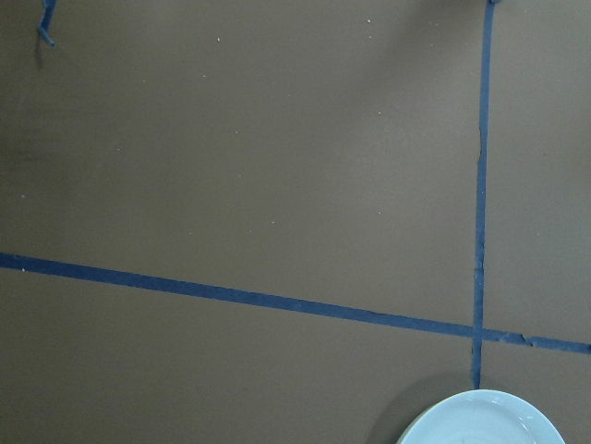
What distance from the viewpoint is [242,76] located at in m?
0.369

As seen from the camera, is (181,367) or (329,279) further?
(329,279)

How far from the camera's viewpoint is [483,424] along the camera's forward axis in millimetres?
365

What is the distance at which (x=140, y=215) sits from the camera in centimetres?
32.8

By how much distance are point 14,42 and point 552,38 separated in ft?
1.710

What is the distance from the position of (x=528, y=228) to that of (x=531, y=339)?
105mm

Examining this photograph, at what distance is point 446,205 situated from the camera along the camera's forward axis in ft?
1.303

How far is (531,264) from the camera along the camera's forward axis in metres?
0.410

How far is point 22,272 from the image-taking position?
301mm

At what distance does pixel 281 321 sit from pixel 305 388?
0.179 ft

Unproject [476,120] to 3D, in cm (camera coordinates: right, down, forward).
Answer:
(17.7, -10.2, 42.2)

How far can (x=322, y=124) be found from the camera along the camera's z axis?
1.246 ft

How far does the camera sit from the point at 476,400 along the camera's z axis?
14.16 inches

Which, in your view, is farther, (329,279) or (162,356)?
(329,279)

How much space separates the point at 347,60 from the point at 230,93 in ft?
0.382

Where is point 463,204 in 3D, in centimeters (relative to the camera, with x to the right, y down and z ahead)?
(15.6, -1.8, 40.2)

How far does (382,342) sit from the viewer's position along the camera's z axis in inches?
14.13

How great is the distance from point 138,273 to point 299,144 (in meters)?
0.168

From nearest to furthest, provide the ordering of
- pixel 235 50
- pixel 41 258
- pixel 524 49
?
pixel 41 258, pixel 235 50, pixel 524 49

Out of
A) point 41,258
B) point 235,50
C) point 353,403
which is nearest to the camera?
point 41,258

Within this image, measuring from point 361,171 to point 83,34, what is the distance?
0.830ft

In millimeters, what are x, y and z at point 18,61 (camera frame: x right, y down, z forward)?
(-211, -124, 325)

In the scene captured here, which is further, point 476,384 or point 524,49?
point 524,49
